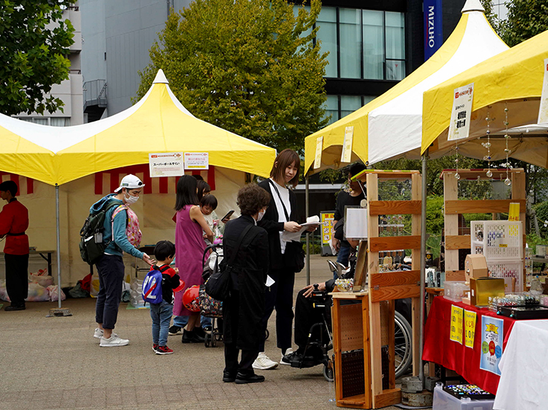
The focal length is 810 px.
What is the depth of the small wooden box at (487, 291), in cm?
574.6
